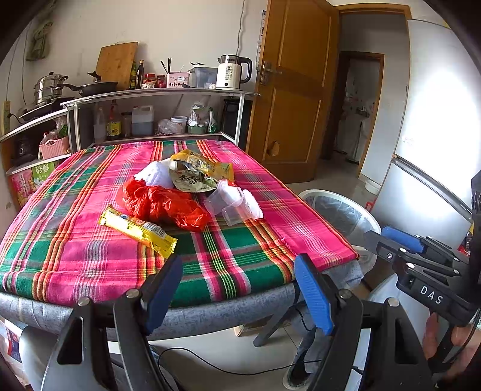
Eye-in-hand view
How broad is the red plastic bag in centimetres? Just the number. 4.2
